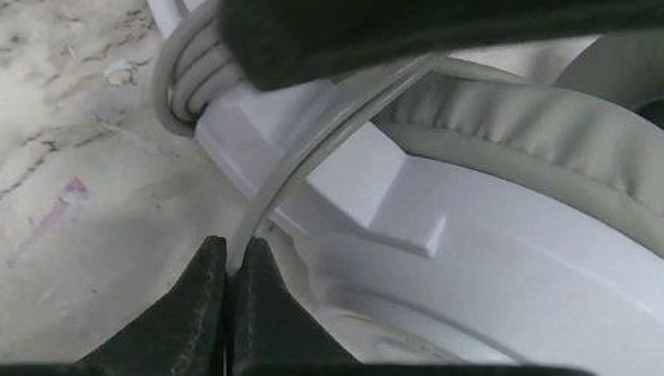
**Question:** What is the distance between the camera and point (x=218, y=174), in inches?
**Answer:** That's 7.1 inches.

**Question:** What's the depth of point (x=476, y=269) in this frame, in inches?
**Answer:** Close to 4.7 inches.

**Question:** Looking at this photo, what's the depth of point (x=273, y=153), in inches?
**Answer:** I'd say 5.0 inches.

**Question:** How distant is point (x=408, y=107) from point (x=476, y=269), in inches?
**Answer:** I get 1.3 inches.

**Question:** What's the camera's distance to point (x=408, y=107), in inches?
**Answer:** Roughly 5.1 inches from the viewpoint.

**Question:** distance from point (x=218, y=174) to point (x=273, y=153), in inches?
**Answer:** Best guess: 2.3 inches.

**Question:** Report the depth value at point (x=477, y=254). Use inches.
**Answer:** Roughly 4.7 inches from the viewpoint.

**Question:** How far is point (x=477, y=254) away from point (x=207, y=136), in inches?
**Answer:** Approximately 2.3 inches.

